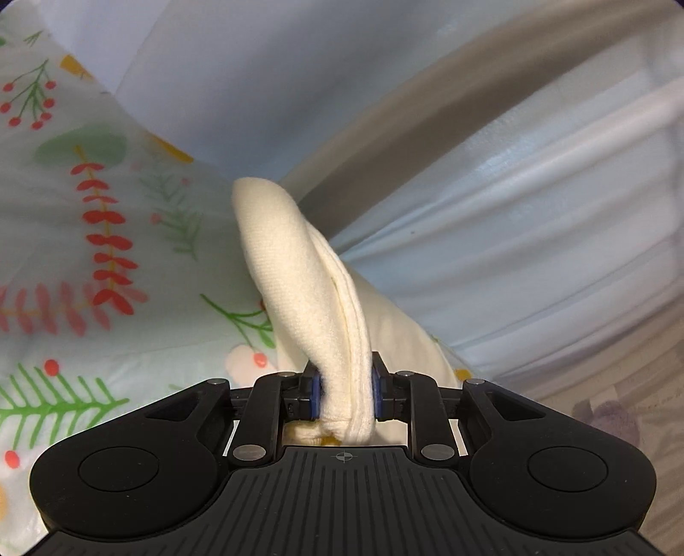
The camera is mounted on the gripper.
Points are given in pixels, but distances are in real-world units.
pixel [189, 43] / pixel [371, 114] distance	18.5 cm
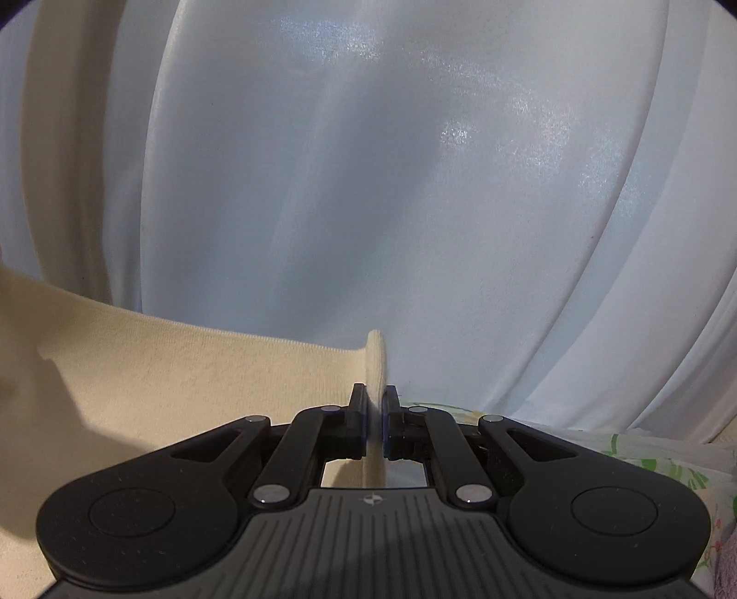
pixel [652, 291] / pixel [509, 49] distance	20.8 cm
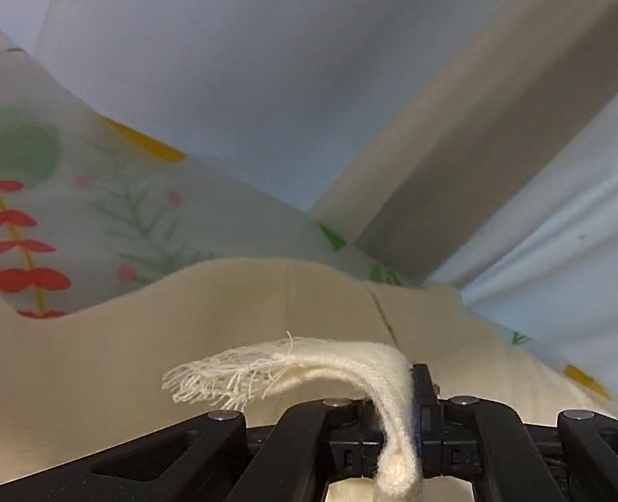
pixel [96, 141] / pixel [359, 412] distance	20.8 cm
